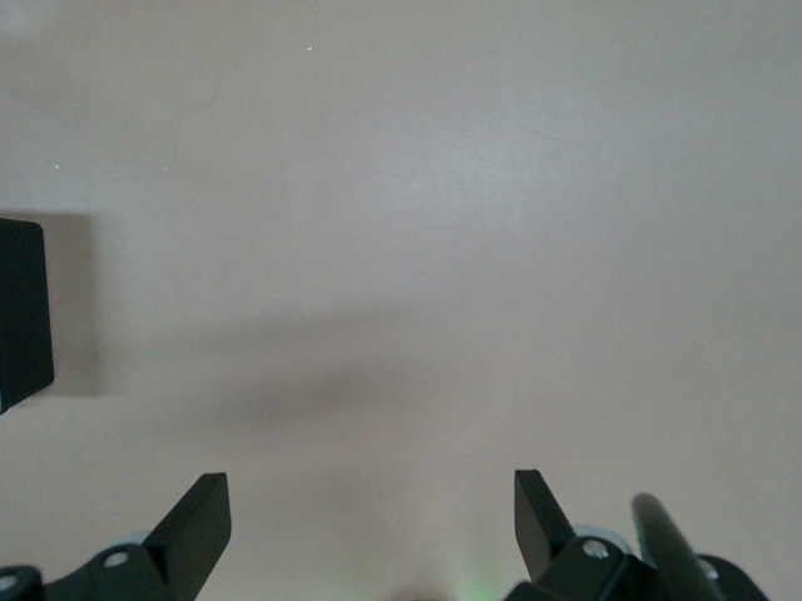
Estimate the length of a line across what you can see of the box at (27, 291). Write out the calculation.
True span: about 22.3 cm
Edge pixels: (27, 220), (27, 397)
Apparent span = 397 - 220 = 177 px
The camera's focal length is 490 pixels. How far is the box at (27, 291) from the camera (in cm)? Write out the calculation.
Distance from the camera = focal length * true span / apparent span = 490 * 22.3 / 177 = 61.7 cm
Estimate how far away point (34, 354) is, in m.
0.617
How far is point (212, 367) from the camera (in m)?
0.672
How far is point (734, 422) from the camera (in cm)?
68.1
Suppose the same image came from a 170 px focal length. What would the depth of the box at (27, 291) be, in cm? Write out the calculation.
Distance from the camera = focal length * true span / apparent span = 170 * 22.3 / 177 = 21.4 cm
